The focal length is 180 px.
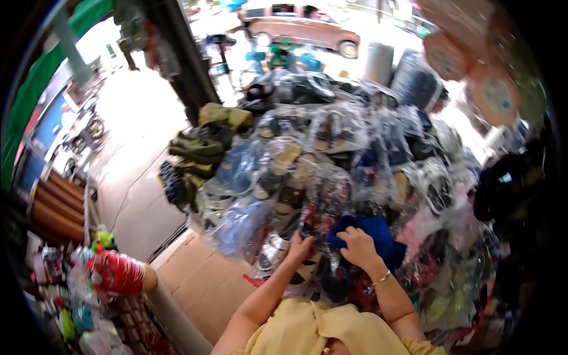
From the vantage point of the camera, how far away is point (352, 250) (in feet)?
1.309

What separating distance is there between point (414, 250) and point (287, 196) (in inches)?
18.72

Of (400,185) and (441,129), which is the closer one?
(400,185)

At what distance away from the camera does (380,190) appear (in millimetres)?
533

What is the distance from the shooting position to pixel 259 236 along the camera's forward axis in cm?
59.1

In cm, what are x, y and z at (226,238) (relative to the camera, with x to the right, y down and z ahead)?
(-17.6, 20.0, 57.0)

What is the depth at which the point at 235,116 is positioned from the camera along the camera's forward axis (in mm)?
794

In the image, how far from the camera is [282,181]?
61.0 centimetres

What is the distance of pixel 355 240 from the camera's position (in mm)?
404

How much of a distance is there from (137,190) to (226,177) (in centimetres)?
189.8

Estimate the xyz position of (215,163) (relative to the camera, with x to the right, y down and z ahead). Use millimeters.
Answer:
(-255, -65, 703)

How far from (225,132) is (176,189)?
314mm

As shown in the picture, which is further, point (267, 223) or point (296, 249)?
point (267, 223)

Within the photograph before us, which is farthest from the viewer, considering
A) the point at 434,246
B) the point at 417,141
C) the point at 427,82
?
the point at 427,82

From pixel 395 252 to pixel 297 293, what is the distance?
334mm

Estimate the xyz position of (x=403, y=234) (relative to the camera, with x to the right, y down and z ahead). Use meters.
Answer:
(0.396, 0.178, 0.461)

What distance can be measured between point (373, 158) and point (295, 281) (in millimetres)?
472

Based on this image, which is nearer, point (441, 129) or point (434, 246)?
point (434, 246)

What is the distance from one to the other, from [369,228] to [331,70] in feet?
6.510

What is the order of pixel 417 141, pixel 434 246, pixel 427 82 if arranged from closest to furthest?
pixel 434 246 < pixel 417 141 < pixel 427 82

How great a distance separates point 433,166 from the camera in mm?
478

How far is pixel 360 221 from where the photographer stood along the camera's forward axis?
48.6 cm

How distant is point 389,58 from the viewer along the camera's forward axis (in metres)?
1.143
